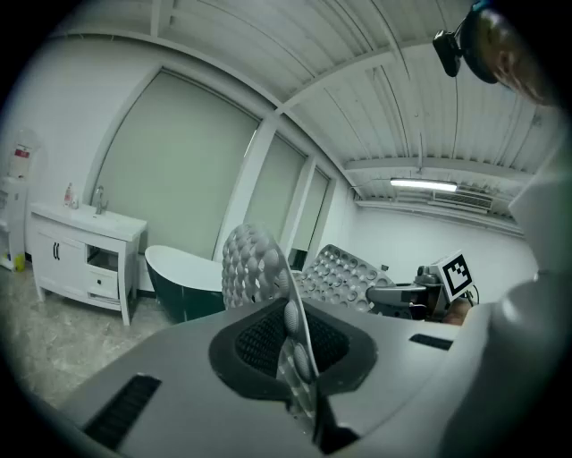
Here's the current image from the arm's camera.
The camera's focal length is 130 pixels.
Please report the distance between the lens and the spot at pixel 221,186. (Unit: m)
1.526 m
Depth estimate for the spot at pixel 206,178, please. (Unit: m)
1.392 m
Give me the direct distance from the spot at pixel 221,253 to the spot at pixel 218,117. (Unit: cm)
171.6 cm
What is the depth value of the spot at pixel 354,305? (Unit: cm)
23.2 cm
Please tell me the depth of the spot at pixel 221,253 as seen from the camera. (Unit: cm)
154.5 cm
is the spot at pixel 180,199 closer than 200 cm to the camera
Yes
